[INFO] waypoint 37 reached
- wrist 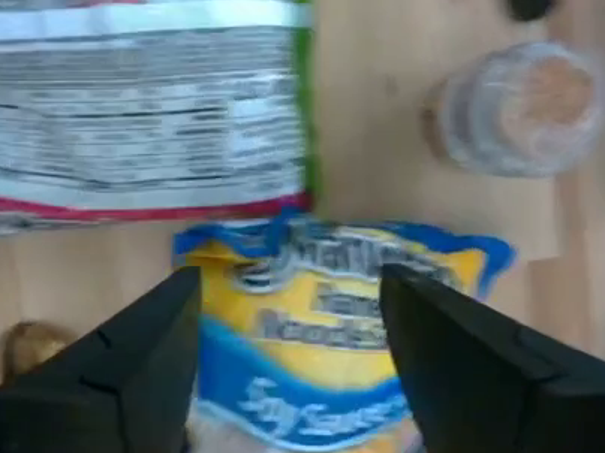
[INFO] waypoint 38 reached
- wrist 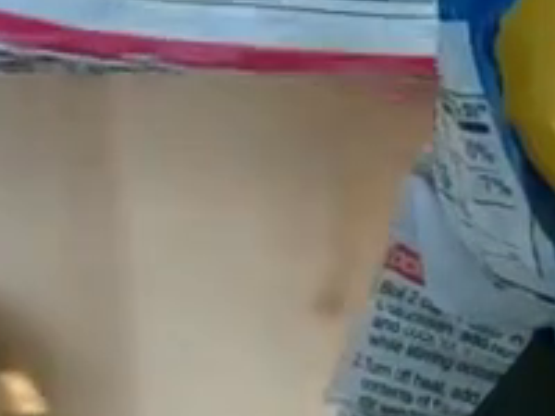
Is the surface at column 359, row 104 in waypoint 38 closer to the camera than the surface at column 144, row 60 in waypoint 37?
no
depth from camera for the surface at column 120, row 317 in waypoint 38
211 millimetres
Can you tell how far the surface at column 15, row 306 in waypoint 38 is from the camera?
211 millimetres
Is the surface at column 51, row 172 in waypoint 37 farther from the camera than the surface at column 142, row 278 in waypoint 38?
no
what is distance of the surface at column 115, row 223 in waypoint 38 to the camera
207 millimetres
